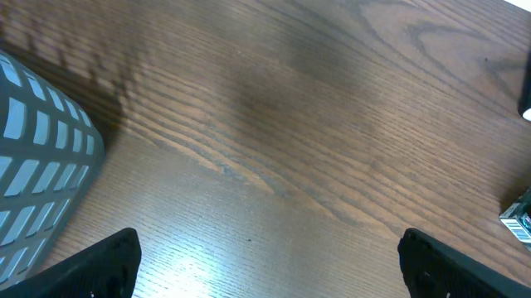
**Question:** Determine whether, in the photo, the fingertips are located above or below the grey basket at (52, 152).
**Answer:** Below.

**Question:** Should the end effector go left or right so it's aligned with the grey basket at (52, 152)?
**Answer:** Left.

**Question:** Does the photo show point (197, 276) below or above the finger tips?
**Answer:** Below.

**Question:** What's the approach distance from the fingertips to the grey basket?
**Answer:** 0.094 meters.

